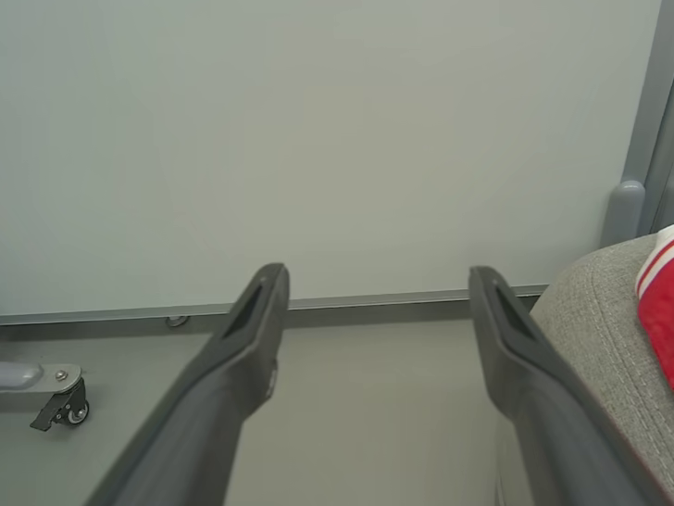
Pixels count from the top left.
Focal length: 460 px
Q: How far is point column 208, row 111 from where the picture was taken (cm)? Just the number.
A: 51.1
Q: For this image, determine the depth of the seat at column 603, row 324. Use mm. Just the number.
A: 251
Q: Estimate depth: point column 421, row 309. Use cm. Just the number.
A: 72.6
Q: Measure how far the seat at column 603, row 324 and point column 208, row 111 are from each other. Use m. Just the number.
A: 0.441
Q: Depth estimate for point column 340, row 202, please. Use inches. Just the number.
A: 22.5
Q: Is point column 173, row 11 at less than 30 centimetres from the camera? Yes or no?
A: No
